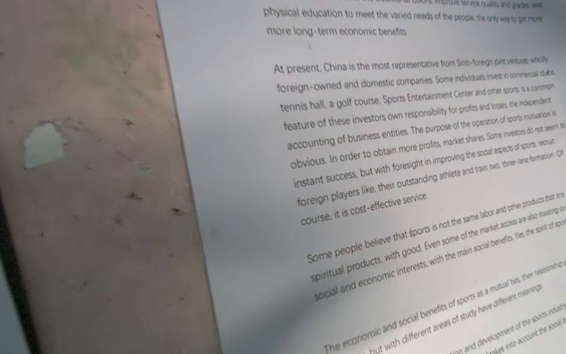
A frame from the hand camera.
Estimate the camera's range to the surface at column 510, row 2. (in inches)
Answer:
around 7.1 inches
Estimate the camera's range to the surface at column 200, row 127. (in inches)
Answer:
around 5.4 inches
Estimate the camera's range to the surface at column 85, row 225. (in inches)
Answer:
around 5.0 inches
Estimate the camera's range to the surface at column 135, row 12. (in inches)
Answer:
around 5.4 inches
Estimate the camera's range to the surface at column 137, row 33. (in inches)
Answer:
around 5.4 inches
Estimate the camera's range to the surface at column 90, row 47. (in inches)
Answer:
around 5.2 inches
